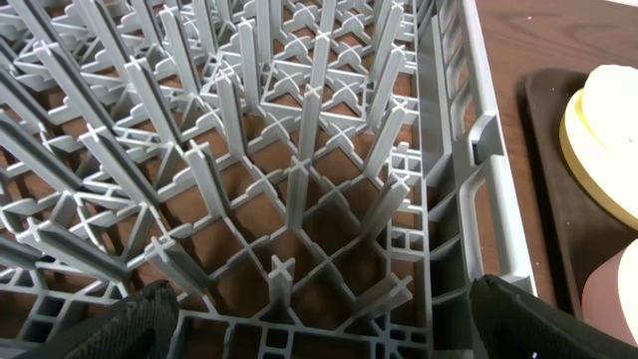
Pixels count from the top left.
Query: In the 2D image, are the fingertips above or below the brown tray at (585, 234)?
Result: The fingertips appear below the brown tray at (585, 234) in the 2D image.
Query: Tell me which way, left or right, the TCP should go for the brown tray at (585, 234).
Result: Right, that's it.
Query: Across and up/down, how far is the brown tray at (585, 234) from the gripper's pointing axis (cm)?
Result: It's 22.1 cm right and 8.7 cm down.
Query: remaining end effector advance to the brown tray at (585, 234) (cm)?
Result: 15.0 cm.
